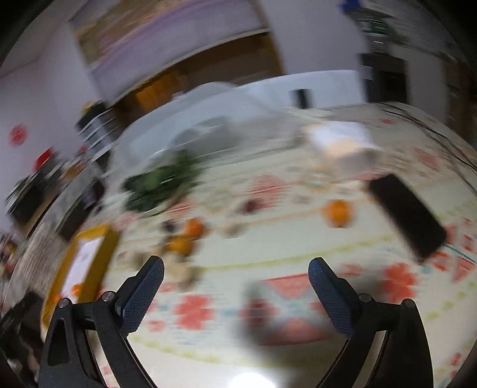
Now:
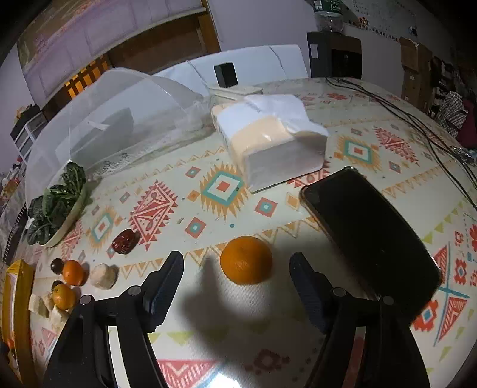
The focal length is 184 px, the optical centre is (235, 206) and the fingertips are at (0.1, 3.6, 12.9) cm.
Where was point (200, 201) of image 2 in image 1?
[304, 185]
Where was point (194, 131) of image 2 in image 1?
[286, 142]
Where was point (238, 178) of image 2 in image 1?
[327, 174]
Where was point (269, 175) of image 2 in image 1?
[348, 173]
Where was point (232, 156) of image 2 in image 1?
[324, 160]
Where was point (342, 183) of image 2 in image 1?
[388, 180]
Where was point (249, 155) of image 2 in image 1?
[339, 159]
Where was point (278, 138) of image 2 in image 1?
[354, 151]
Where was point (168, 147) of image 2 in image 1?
[266, 151]
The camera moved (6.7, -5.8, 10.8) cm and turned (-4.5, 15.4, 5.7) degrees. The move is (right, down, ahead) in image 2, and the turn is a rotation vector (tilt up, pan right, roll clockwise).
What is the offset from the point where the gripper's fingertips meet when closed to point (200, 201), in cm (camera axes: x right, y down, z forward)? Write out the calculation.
Same point in image 1: (304, 185)
Lens distortion: too large to triangulate
Depth ≈ 19.5 cm
Right of the camera = (x - centre x) × depth / focal length = (200 - 235) × 19.5 / 184 = -3.7 cm
Down from the camera = (y - centre y) × depth / focal length = (201 - 206) × 19.5 / 184 = -0.5 cm
From the fingertips = (right, down, depth) - fingertips = (-3.7, -0.5, 19.5) - (0.1, 3.6, 12.9) = (-3.8, -4.1, 6.6) cm
Is that point where the fingertips would close? no
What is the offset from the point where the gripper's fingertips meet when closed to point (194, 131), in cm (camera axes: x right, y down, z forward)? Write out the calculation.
Same point in image 1: (286, 142)
Lens distortion: too large to triangulate
Depth ≈ 26.2 cm
Right of the camera ≈ -6.4 cm
Down from the camera ≈ -11.6 cm
From the fingertips = (right, down, depth) - fingertips = (-6.4, -11.6, 26.2) - (0.1, 3.6, 12.9) = (-6.5, -15.2, 13.3) cm
Is that point where the fingertips would close? no
